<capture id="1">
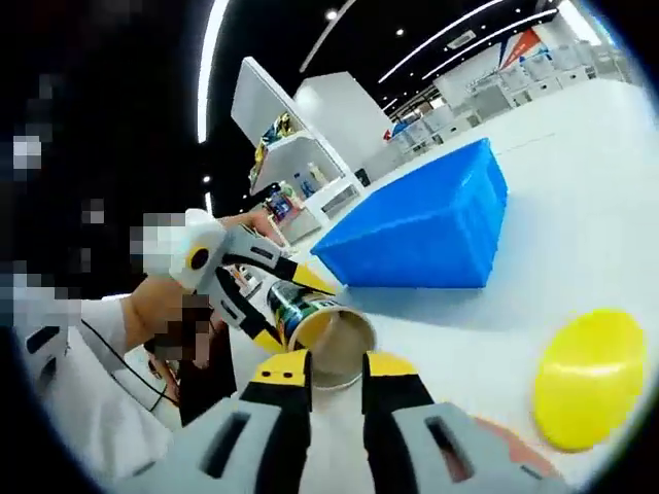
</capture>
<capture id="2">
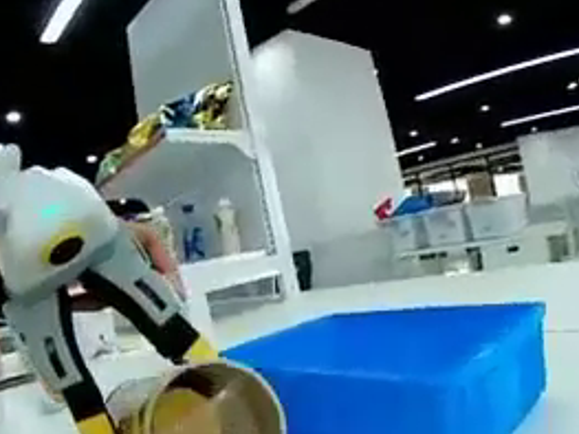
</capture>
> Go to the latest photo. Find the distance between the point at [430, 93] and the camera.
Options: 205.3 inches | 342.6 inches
205.3 inches
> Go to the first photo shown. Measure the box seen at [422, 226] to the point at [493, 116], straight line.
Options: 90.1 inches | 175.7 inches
90.1 inches
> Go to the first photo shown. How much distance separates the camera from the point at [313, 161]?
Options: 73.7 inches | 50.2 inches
50.2 inches
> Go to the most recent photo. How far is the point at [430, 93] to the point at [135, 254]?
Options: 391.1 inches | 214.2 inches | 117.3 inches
214.2 inches
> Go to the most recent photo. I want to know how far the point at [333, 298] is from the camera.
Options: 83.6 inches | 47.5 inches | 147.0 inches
47.5 inches
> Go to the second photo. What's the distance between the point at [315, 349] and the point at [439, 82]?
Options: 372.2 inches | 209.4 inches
209.4 inches
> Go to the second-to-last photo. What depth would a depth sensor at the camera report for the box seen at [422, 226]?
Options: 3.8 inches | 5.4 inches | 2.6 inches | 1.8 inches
5.4 inches
